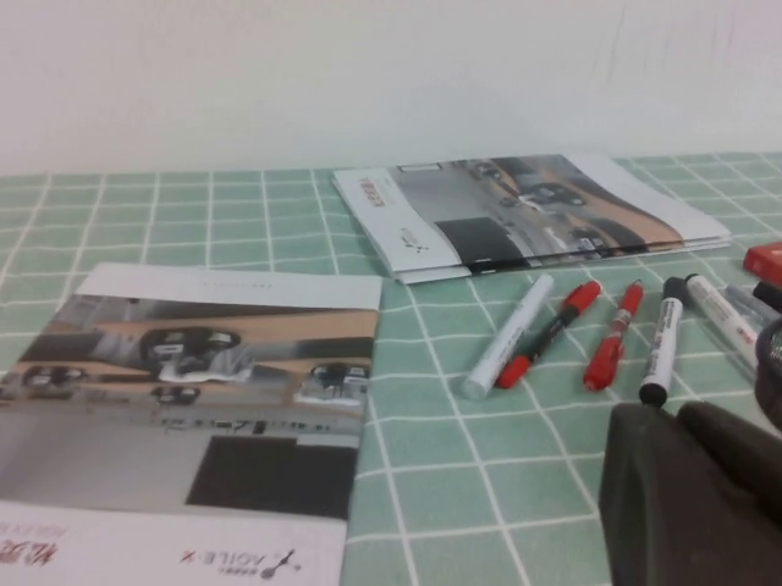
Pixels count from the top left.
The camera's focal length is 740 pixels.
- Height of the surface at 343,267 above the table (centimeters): 0.0
